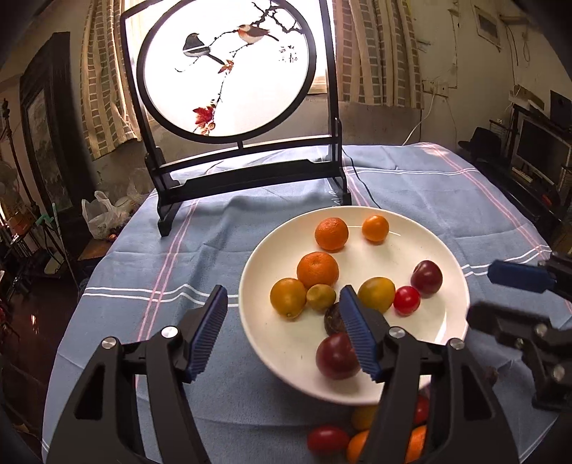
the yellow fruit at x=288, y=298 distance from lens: 7.9 in
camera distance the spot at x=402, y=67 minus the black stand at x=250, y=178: 9.0 in
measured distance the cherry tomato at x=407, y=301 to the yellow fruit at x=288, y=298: 4.7 in
